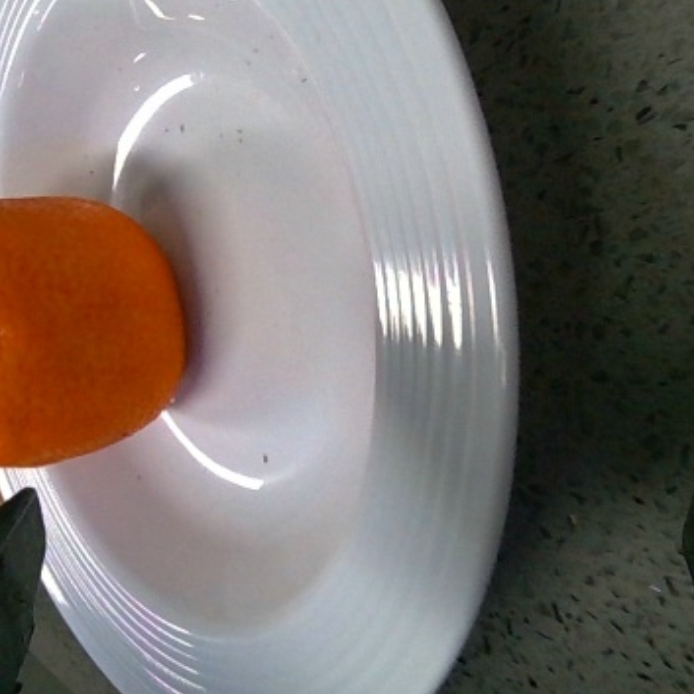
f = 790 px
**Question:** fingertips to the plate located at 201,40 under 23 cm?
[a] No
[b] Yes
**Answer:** [b]

